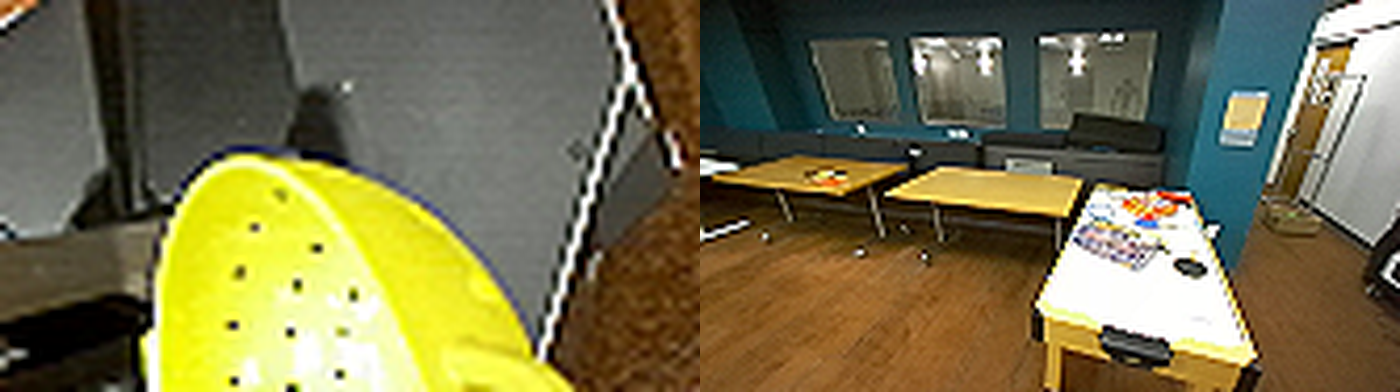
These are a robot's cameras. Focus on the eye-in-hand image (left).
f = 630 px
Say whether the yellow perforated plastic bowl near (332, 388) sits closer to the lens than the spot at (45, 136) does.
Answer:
yes
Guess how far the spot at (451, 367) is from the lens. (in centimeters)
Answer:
11.7 centimeters
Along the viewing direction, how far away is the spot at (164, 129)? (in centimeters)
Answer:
56.1 centimeters
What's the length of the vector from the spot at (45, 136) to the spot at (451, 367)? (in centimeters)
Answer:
55.9 centimeters
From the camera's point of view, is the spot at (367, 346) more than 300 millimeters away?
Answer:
no
